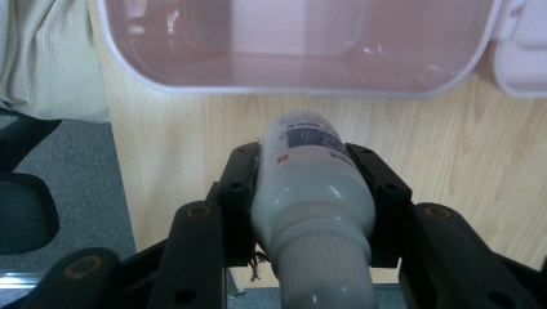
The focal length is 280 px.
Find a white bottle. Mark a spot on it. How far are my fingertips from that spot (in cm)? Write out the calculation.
Where the fingertips would meet: pixel (295, 175), depth ≈ 11.2 cm
White bottle: pixel (312, 210), depth ≈ 6.6 cm
Forward = object depth − fingertip depth = 6.6 − 11.2 = -4.6 cm
Right of the fingertips ≈ 0.1 cm
Down from the fingertips ≈ 0.5 cm
Total distance = √(forward² + right² + down²) = √((-4.6)² + 0.1² + 0.5²) = 4.6 cm
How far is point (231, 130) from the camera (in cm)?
26.0
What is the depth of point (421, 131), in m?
0.28
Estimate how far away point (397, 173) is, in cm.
29.4
